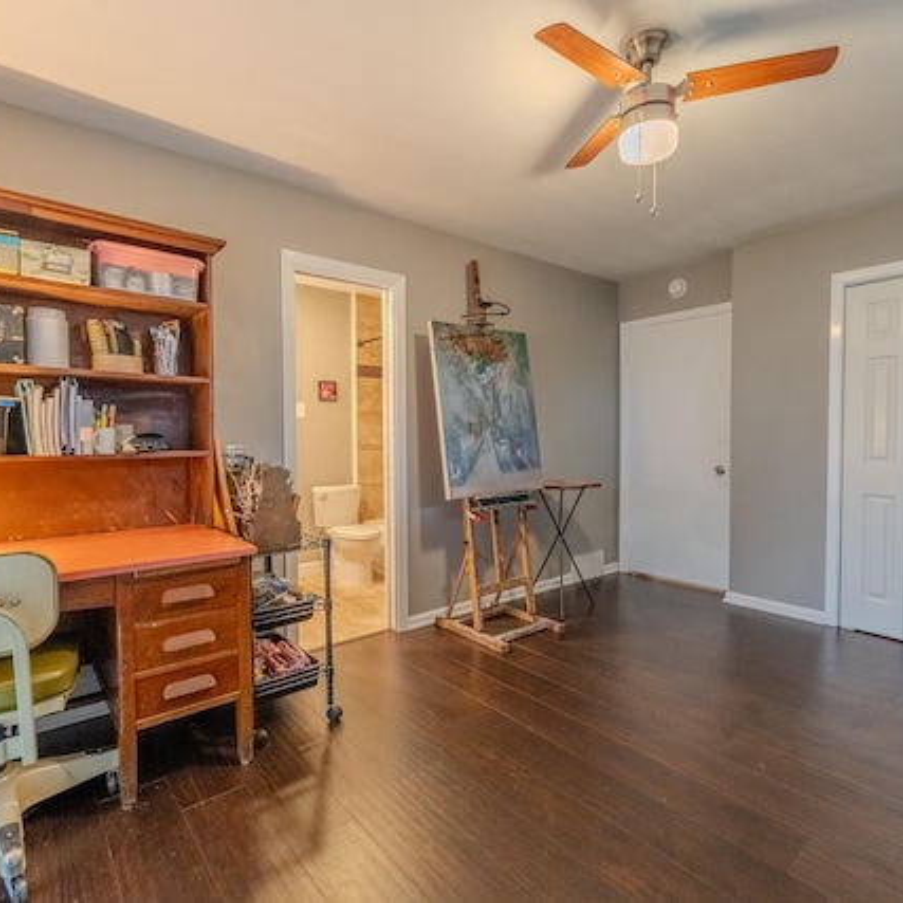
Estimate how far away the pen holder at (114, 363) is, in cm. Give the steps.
Edge pixels: (90, 362), (143, 364)
Actual size ~ 21.1 cm
Size in pixels = sqrt((143 - 90)**2 + (364 - 362)**2) = 53 px
Focal length ~ 560 px
Depth = focal length * actual size / size in pixels = 560 * 21.1 / 53 = 222.9 cm
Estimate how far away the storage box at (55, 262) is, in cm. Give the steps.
Edge pixels: (19, 257), (91, 268)
Actual size ~ 26.7 cm
Size in pixels = sqrt((91 - 19)**2 + (268 - 257)**2) = 73 px
Depth = focal length * actual size / size in pixels = 560 * 26.7 / 73 = 204.8 cm
